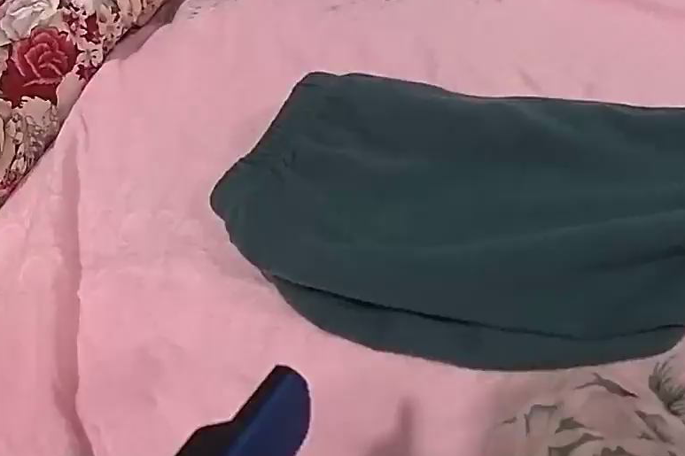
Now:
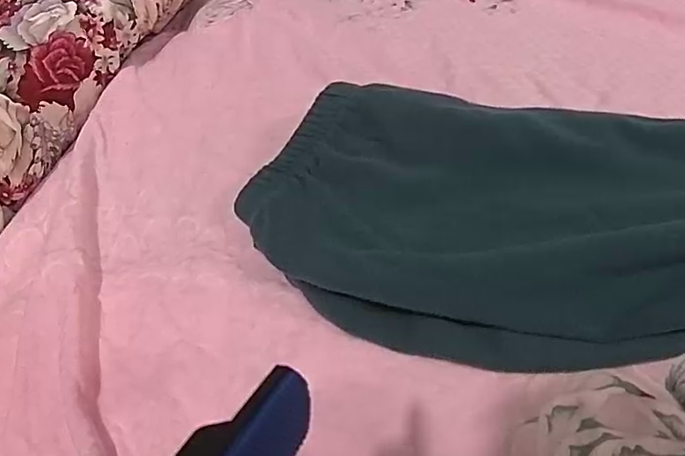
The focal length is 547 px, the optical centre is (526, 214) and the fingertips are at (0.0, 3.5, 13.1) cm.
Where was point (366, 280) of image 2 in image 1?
[342, 275]
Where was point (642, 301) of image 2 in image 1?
[625, 296]
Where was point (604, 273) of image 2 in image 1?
[586, 266]
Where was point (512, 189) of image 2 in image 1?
[494, 181]
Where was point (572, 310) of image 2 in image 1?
[552, 305]
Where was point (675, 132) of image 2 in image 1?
[663, 121]
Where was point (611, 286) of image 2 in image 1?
[592, 280]
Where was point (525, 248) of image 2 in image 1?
[504, 241]
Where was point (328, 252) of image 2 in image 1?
[304, 247]
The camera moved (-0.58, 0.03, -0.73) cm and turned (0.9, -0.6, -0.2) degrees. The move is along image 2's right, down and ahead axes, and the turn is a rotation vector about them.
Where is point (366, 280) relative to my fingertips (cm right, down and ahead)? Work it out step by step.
Same point in image 1: (342, 275)
Lens distortion: too large to triangulate
Depth ≈ 21.6 cm
Right of the camera ≈ -6.6 cm
Down from the camera ≈ 2.7 cm
From the fingertips = (right, down, depth) - fingertips = (-6.6, 2.7, 21.6) - (0.0, 3.5, 13.1) = (-6.6, -0.8, 8.5) cm
Between the fingers? no
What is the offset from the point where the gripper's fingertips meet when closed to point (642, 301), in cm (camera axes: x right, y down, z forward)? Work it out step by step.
Same point in image 1: (625, 296)
Lens distortion: small
Corrected for the turn = (625, 296) rotated by (-0.9, 0.6, 0.2) degrees = (631, 305)
Parallax in x = 631 - 642 = -11 px
Pixels from centre = 631 - 526 = 105 px
Depth = (focal length * move right - pixels from centre * move ahead) / parallax = (547 * (-0.58) - 105 * (-0.73)) / (-11) = (-317.26 - (-76.65)) / (-11) = -240.61 / (-11) = 21.9 cm
Right of the camera = (x - centre x) * depth / focal length = (642 - 526) * 21.9 / 547 = 4.6 cm
Down from the camera = (y - centre y) * depth / focal length = (301 - 214) * 21.9 / 547 = 3.5 cm
From the fingertips = (right, down, depth) - fingertips = (4.6, 3.5, 21.9) - (0.0, 3.5, 13.1) = (4.6, 0.0, 8.8) cm
Between the fingers? no
